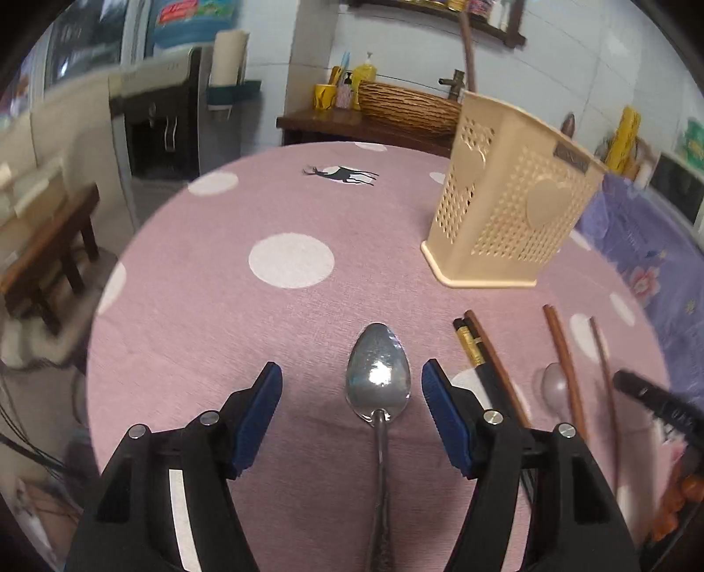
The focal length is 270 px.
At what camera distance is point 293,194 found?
29.6cm

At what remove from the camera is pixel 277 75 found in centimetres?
61.5

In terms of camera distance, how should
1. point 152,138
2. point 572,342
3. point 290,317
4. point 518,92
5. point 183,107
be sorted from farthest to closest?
1. point 518,92
2. point 152,138
3. point 183,107
4. point 572,342
5. point 290,317

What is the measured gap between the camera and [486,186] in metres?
0.156

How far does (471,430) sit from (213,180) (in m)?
0.379

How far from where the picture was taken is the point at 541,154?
5.18 inches

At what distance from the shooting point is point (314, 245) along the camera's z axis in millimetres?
234

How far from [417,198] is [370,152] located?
7.68 inches

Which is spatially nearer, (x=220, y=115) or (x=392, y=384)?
(x=392, y=384)

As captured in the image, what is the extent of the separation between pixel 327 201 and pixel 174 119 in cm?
62.6

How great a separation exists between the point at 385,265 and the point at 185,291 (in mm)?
165

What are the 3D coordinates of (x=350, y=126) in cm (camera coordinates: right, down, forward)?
(-0.7, -48.1, 66.4)

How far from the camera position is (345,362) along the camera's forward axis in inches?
6.28

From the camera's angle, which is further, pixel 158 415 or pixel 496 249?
pixel 496 249

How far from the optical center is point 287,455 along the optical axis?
11.5cm

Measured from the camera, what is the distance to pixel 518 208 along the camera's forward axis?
0.548 feet

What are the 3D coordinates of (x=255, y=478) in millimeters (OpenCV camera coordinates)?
(-48, 90, 104)

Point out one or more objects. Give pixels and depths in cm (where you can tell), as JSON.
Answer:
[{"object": "pink dotted tablecloth", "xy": [211, 317], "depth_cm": 16.4}, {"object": "metal spoon", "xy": [379, 370], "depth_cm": 14.0}, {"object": "water dispenser", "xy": [163, 123]}, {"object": "woven basket", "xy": [409, 106], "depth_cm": 61.6}]
